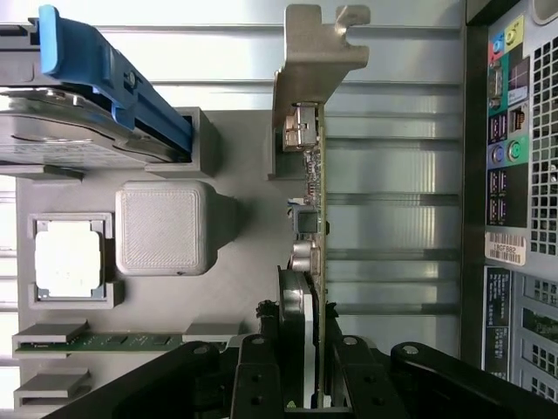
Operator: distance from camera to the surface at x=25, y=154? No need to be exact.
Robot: 17 cm.
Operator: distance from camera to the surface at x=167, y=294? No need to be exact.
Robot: 24 cm.
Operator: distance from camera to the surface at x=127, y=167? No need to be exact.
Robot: 23 cm.
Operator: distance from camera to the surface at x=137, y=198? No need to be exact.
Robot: 10 cm.
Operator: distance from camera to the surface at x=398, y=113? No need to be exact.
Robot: 24 cm.
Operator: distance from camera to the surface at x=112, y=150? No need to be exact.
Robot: 16 cm.
